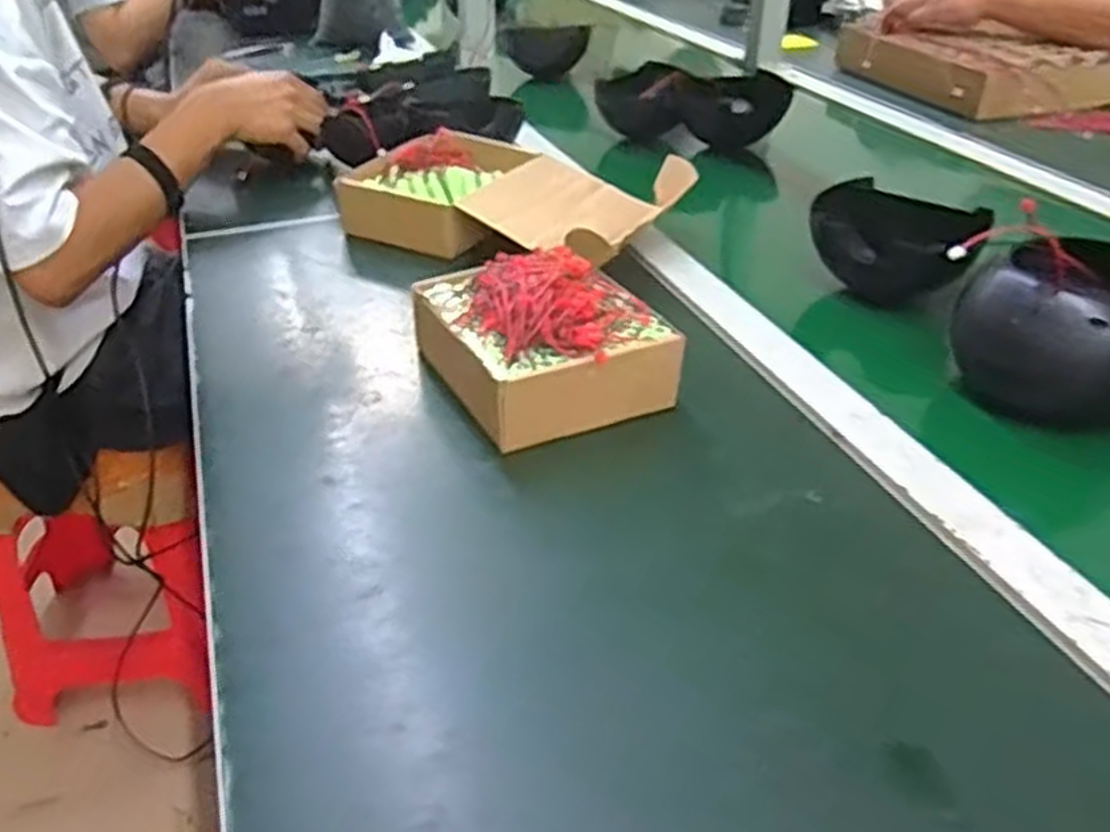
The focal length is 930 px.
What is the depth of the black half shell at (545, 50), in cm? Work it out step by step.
Edge pixels: (499, 44), (589, 41)
True size ~ 13.8 cm
Apparent size = sqrt((589 - 499)**2 + (44 - 41)**2) = 90 px
Depth = focal length * true size / apparent size = 930 * 13.8 / 90 = 142.6 cm
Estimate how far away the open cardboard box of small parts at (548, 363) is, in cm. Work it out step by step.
Edge pixels: (440, 381), (663, 319)
True size ~ 16.2 cm
Apparent size = sqrt((663 - 440)**2 + (381 - 319)**2) = 231 px
Depth = focal length * true size / apparent size = 930 * 16.2 / 231 = 65.2 cm
